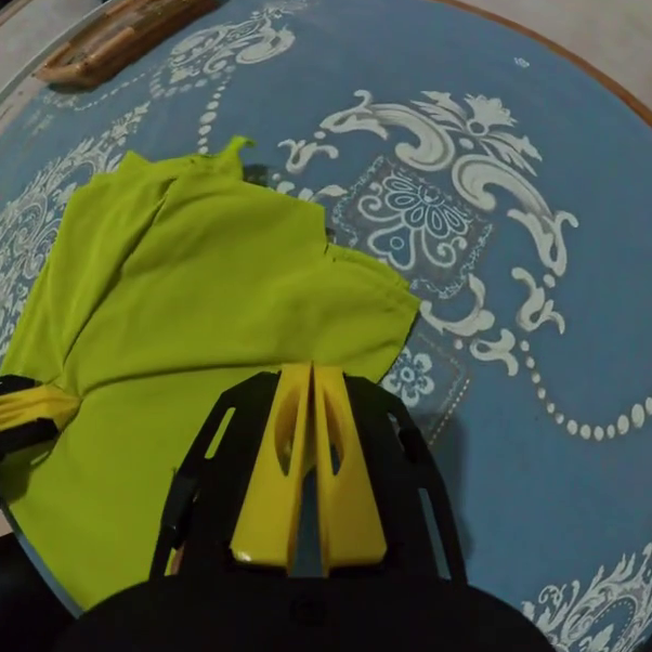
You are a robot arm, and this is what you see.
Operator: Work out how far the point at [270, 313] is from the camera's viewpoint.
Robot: 239 mm
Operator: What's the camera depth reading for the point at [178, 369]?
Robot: 232 mm
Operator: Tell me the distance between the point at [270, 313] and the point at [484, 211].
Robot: 235 mm
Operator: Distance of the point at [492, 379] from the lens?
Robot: 235 mm
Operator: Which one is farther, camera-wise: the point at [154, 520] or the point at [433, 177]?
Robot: The point at [433, 177]
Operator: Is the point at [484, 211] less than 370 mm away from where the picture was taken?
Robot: Yes
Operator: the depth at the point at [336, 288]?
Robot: 243 mm
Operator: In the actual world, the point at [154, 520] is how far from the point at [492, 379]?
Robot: 316 mm
